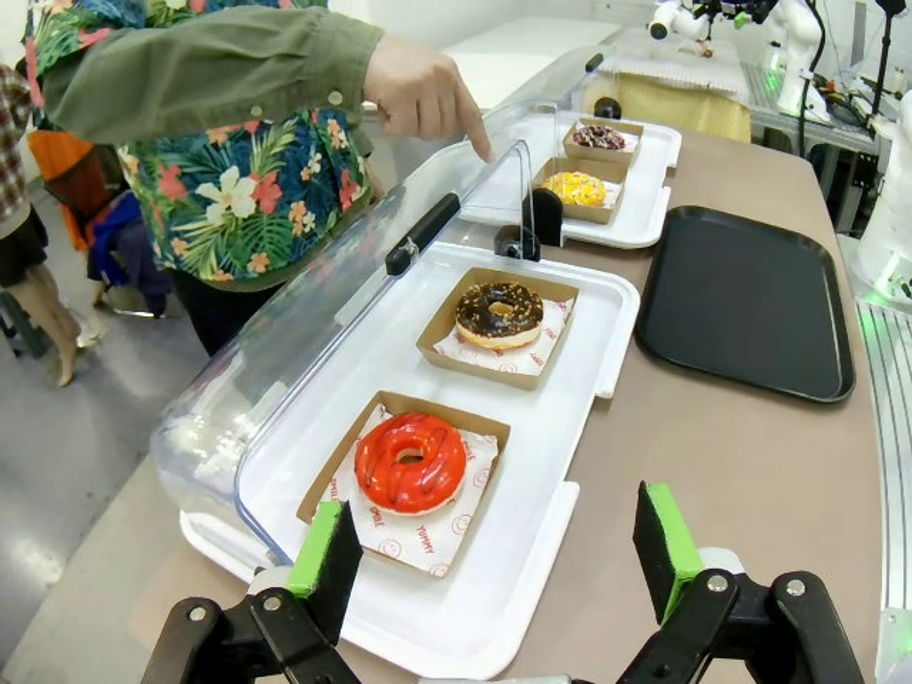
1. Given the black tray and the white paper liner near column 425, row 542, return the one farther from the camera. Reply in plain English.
The black tray is deeper.
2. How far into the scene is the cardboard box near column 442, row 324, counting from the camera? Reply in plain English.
Roughly 54.6 cm.
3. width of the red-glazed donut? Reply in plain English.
Close to 9.3 cm.
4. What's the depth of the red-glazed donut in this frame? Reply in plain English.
43.5 cm.
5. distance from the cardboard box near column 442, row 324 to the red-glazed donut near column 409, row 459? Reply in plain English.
About 16.6 cm apart.
